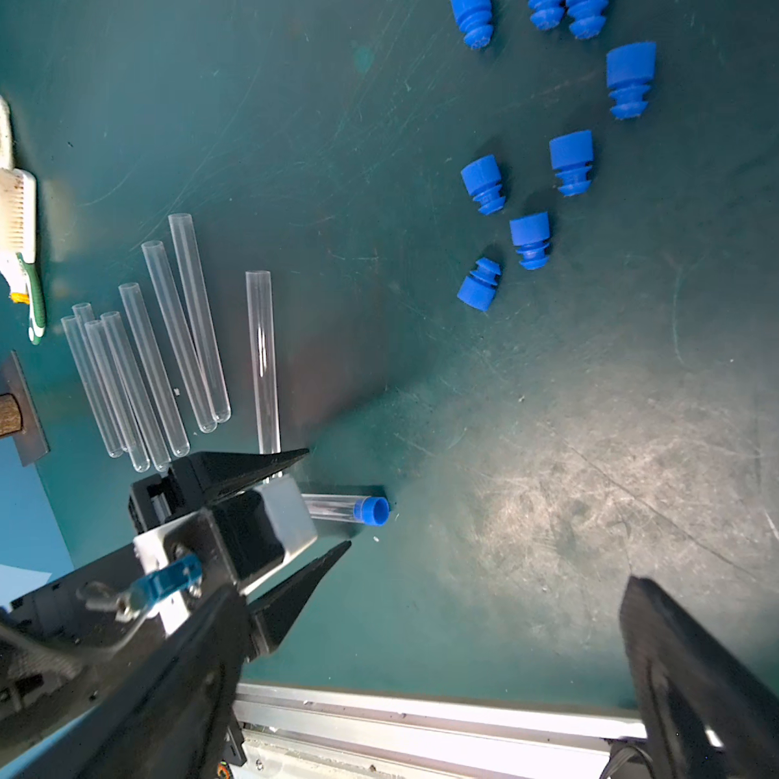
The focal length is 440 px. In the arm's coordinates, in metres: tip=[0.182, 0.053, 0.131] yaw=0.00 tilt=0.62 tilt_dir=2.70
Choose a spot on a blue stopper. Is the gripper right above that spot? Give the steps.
Blue stopper: pixel (630, 60)
Where the gripper would land: (577, 430)
Error right in the picture ≈ 0.012 m
Error up in the picture ≈ 0.133 m
Picture right, in the arm's axes = (cos(yaw), sin(yaw)) = (cos(0.00), sin(0.00)) = (1.000, 0.000)
Picture up, in the arm's axes = (-sin(yaw), cos(yaw)) = (0.000, 1.000)
Move = error right × picture right + error up × picture up = 0.012 × (1.000, 0.000) + 0.133 × (0.000, 1.000) = (0.012, 0.133) m
Target = tip + move = (0.182, 0.053) + (0.012, 0.133) = (0.194, 0.186) m
Length of the move = √(0.012² + 0.133²) = 0.134 m
Lined up (within 0.02 m)? 0.134 ≥ 0.02, so no
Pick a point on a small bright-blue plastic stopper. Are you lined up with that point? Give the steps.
Small bright-blue plastic stopper: pixel (530, 228)
Where the gripper would land: (577, 430)
Error right in the picture ≈ -0.022 m
Error up in the picture ≈ 0.082 m
Picture right, in the arm's axes = (cos(yaw), sin(yaw)) = (cos(0.00), sin(0.00)) = (1.000, 0.000)
Picture up, in the arm's axes = (-sin(yaw), cos(yaw)) = (0.000, 1.000)
Move = error right × picture right + error up × picture up = -0.022 × (1.000, 0.000) + 0.082 × (0.000, 1.000) = (-0.022, 0.082) m
Target = tip + move = (0.182, 0.053) + (-0.022, 0.082) = (0.160, 0.135) m
Length of the move = √((-0.022)² + 0.082²) = 0.085 m
Lined up (within 0.02 m)? 0.085 ≥ 0.02, so no
